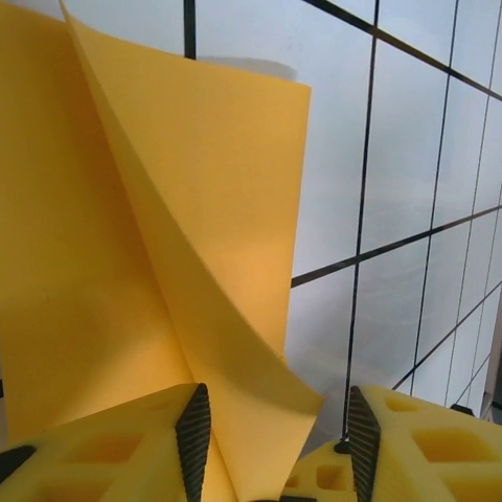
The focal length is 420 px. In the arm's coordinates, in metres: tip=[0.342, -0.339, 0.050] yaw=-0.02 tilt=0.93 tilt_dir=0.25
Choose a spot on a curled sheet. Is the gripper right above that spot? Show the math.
Curled sheet: at (141, 187)
Where the gripper would land: (209, 372)
Error right in the image ≈ -0.009 m
Error up in the image ≈ 0.048 m
Image right, in the arm's axes = (cos(yaw), sin(yaw)) = (cos(-0.02), sin(-0.02)) = (1.000, -0.020)
Image up, in the arm's axes = (-sin(yaw), cos(yaw)) = (0.020, 1.000)
Move = error right × image right + error up × image up = -0.009 × (1.000, -0.020) + 0.048 × (0.020, 1.000) = (-0.008, 0.048) m
New position = tip + move = (0.342, -0.339) + (-0.008, 0.048) = (0.334, -0.291) m
Length of the move = √((-0.008)² + 0.048²) = 0.049 m
Lined up (within 0.02 m)? 0.049 ≥ 0.02, so no
